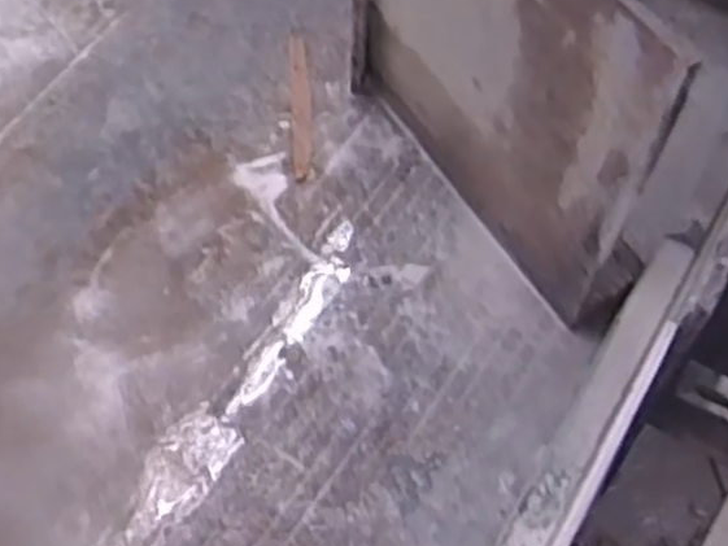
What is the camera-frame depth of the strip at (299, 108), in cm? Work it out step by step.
Edge pixels: (298, 34), (301, 183)
Actual span across the line of sight ≈ 25.8 cm
Span in the image = √((301 - 298)² + (183 - 34)²) = 149 px
Focal length ≈ 950 px
Depth = focal length × actual span / span in the image = 950 × 25.8 / 149 = 164.5 cm
